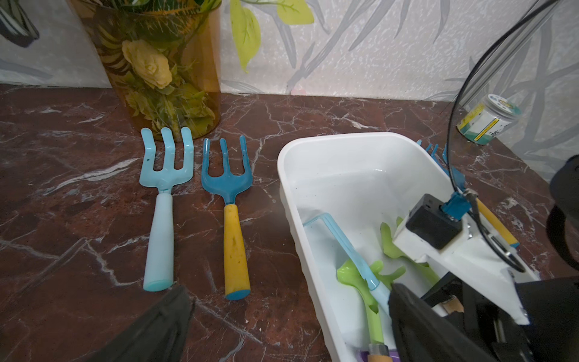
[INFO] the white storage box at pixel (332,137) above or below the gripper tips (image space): above
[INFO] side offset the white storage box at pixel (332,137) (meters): 0.064 right
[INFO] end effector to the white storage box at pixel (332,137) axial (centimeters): 22.7
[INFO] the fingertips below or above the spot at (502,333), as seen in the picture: above
